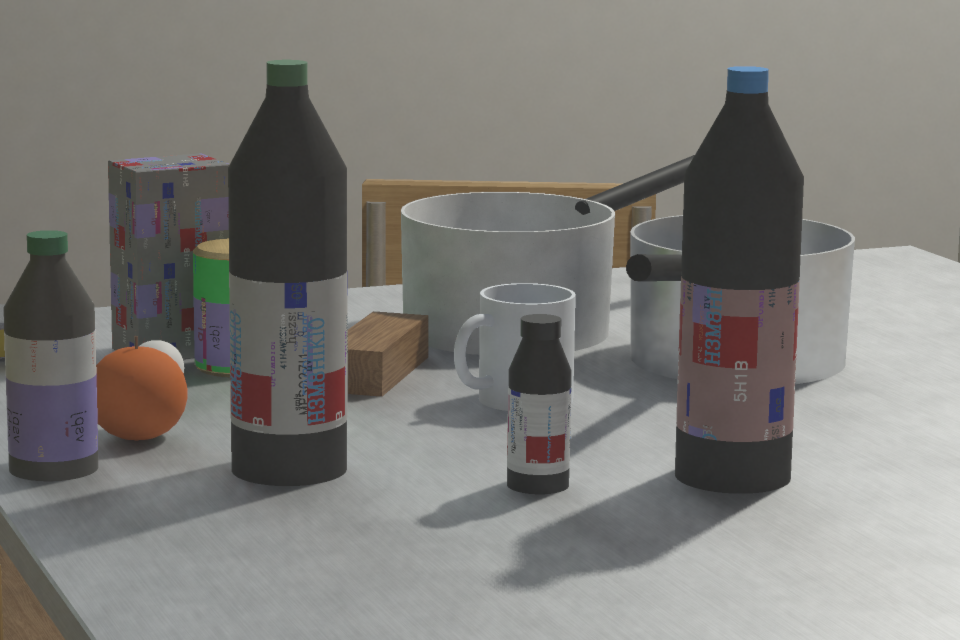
What's the depth to the block located at 384,351? Reply in plain English.
The block located at 384,351 appears at a camera distance of 2.07 m.
How far is the bottle located at 739,298 from me, looking through this camera? Reply in plain English.
As far as I can tell, the bottle located at 739,298 is 1.79 m from the camera.
Can you tell how far the point at 529,220 is from the camera? Reply in plain English.
From the viewpoint of this photo, the point at 529,220 is 2.38 m away.
distance from camera to the point at 846,220? Reply in plain English.
Along the camera's viewing axis, the point at 846,220 is 4.50 m out.
Estimate the distance between the camera and the point at 592,434. Reply in plain English.
The range from the camera to the point at 592,434 is 1.97 m.
